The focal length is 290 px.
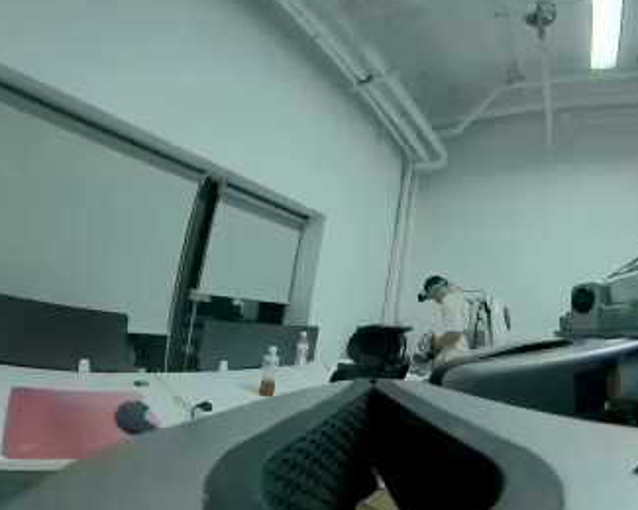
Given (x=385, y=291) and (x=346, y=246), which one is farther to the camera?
(x=385, y=291)

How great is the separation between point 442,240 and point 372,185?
3.294 ft

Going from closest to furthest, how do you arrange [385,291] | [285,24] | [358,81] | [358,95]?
[285,24]
[358,81]
[358,95]
[385,291]

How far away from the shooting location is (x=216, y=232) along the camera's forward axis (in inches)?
66.75

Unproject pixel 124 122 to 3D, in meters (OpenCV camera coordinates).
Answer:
(-0.847, -0.547, 1.123)

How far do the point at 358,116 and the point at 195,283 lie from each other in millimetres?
1839

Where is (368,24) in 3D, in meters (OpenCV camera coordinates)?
(0.364, -2.034, 2.167)

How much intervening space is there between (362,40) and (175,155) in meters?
1.31

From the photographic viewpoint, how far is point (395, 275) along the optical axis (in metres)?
2.90

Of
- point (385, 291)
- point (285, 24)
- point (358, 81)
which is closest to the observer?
point (285, 24)

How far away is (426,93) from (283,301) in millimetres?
2678

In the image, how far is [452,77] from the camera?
257.1cm

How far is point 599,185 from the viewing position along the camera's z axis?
6.574 ft

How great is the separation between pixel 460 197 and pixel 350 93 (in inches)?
62.31

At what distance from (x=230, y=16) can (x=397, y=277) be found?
256.1 cm

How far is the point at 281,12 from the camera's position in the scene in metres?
1.67

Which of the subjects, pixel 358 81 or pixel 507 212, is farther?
pixel 507 212

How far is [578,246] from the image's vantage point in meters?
2.07

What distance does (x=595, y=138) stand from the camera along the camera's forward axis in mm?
2062

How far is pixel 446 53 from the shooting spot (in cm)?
228.9

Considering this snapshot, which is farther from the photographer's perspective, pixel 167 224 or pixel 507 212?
pixel 507 212

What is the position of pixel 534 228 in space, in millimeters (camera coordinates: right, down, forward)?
(2040, -240, 2352)

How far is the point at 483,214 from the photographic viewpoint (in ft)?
8.83
